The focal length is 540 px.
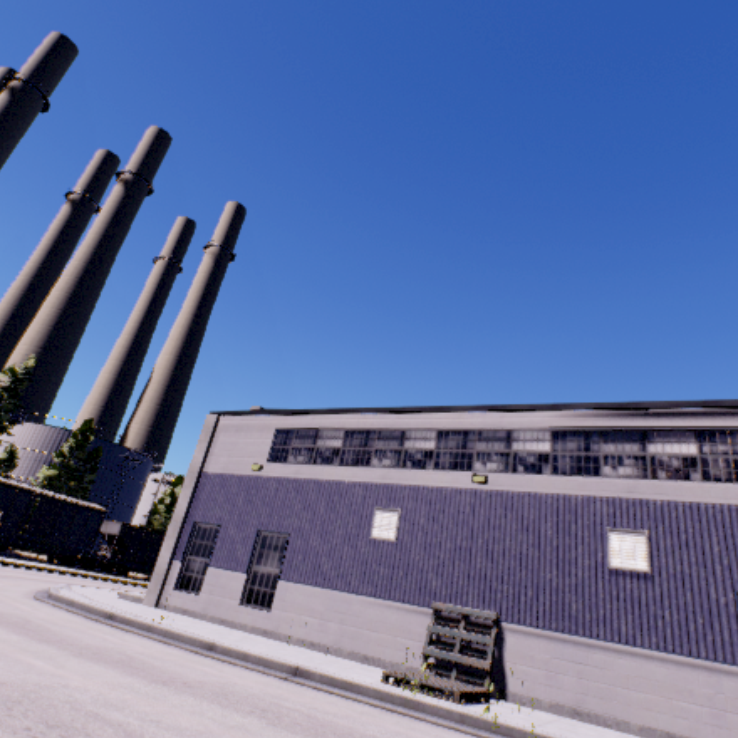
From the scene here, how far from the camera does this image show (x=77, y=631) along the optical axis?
13633 millimetres

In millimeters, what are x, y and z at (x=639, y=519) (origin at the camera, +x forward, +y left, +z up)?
(14750, -7205, -3914)

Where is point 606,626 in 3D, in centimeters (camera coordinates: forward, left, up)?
(1424, -596, -636)

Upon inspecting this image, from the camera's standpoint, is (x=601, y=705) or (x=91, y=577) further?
(x=91, y=577)

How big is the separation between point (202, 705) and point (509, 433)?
1184cm

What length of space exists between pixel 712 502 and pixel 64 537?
4748 centimetres

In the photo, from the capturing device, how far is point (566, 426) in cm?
1671

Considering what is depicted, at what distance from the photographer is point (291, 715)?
922cm

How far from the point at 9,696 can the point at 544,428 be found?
46.7 feet

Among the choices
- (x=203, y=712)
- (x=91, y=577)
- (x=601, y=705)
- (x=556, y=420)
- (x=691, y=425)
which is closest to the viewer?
(x=203, y=712)

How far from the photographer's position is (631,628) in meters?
14.0

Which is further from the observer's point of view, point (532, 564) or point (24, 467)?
point (24, 467)

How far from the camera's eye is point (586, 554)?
15091 millimetres

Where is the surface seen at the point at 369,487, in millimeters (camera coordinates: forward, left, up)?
(19382, -51, -4042)

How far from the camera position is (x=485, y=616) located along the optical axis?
51.0 feet

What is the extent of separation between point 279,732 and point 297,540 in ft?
39.8

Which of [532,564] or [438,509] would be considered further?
[438,509]

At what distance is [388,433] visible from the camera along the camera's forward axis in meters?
20.1

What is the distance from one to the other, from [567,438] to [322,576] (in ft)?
30.3

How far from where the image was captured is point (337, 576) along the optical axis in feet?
61.0

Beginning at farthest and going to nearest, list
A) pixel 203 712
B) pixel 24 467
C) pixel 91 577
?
1. pixel 24 467
2. pixel 91 577
3. pixel 203 712

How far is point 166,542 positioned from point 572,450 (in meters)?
16.4

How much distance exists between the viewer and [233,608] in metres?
20.2
